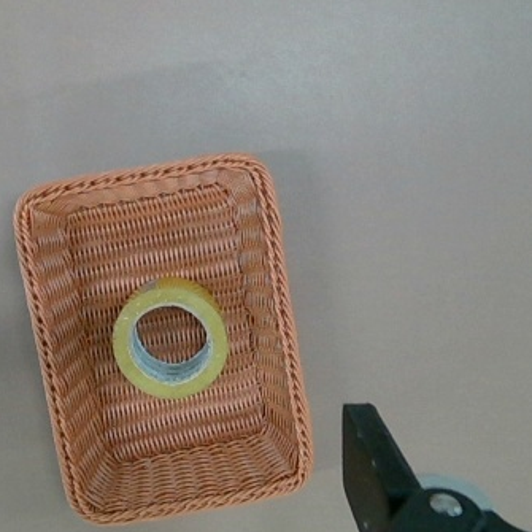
- The basket at pixel <140, 456> or the tape, which is larger in reality?
- The basket
- Express, in the camera's frame, the shift needed to bring the tape at pixel <161, 380> to the location of the basket at pixel <140, 456>: left/right, up/down, forward/back. Report lengths in cm.
- 2.6 centimeters to the left / 10.0 centimeters down / 5.9 centimeters forward
